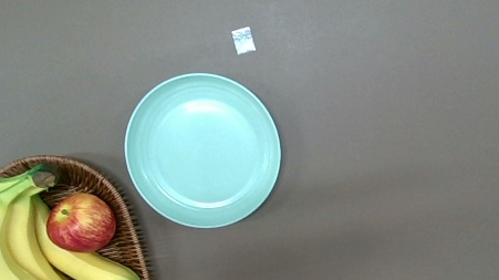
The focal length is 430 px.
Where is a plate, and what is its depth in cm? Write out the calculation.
Position in the image: (201, 142)
Edge pixels: (125, 150), (280, 150)
Span in the image = 280 - 125 = 155 px
Actual span: about 19.8 cm
Depth = focal length * actual span / span in the image = 430 * 19.8 / 155 = 54.9 cm
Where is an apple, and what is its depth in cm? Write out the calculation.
Position in the image: (81, 225)
Edge pixels: (81, 193), (81, 251)
Span in the image = 251 - 193 = 58 px
Actual span: about 7.2 cm
Depth = focal length * actual span / span in the image = 430 * 7.2 / 58 = 53.4 cm
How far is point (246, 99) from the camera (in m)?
0.545
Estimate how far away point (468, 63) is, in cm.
55.4
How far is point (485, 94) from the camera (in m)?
0.563
